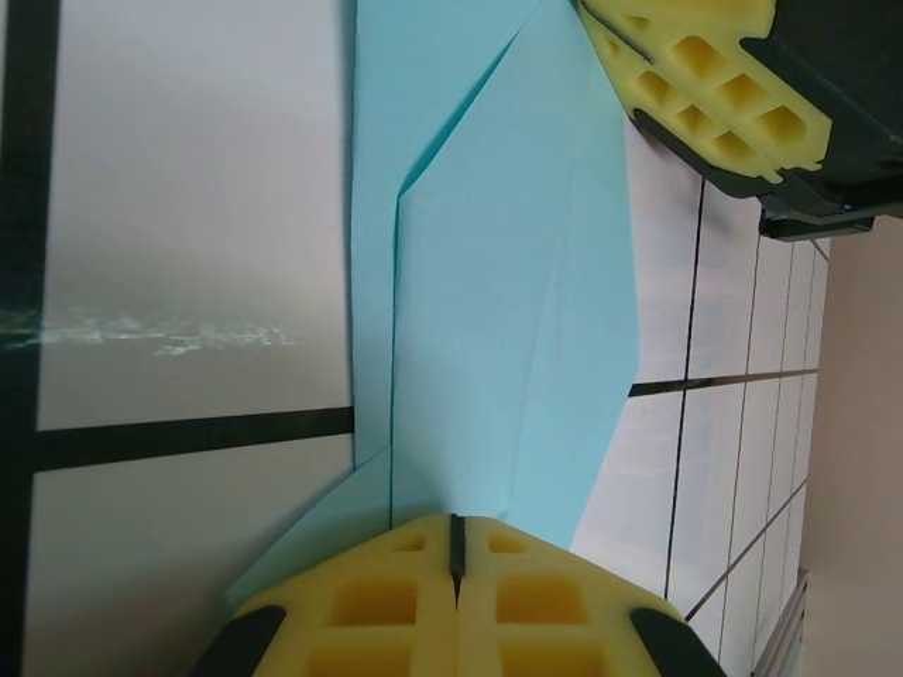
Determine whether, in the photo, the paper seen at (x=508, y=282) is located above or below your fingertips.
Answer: In the photo, the paper seen at (x=508, y=282) is above the fingertips.
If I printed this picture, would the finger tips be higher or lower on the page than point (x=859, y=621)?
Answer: In the picture, the finger tips appear higher than point (x=859, y=621).
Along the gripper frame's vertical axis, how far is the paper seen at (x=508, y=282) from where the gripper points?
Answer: It's 3.3 cm up.
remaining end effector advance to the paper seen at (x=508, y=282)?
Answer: Around 3.6 cm forward.
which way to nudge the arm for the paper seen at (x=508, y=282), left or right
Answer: The answer is right.
